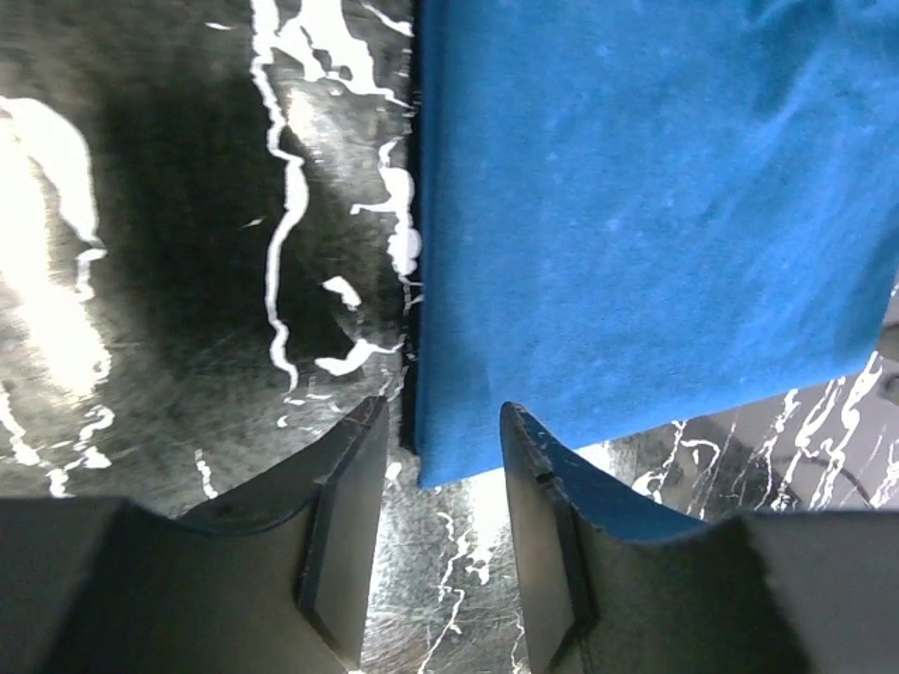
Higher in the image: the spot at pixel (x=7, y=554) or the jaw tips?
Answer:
The jaw tips.
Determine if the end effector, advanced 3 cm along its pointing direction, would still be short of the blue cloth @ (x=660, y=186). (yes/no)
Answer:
Yes.
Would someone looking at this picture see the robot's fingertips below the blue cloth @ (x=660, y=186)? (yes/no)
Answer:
Yes.
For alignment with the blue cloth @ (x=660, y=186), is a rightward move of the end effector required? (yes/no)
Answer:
Yes.
